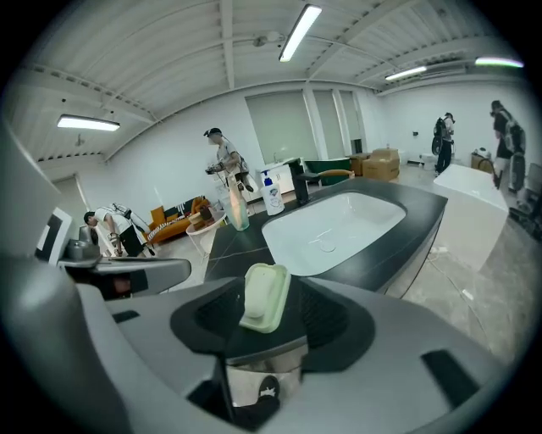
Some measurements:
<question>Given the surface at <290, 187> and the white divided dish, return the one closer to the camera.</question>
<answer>The camera can't see the white divided dish from here.</answer>
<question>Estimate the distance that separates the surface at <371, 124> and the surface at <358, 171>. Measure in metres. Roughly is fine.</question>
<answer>Looks like 2.1m.</answer>
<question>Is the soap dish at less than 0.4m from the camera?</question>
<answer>yes</answer>
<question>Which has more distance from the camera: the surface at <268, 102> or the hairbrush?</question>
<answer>The camera can't see the hairbrush from here.</answer>
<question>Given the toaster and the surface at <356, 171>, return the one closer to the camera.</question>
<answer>This photo doesn't show any toaster.</answer>
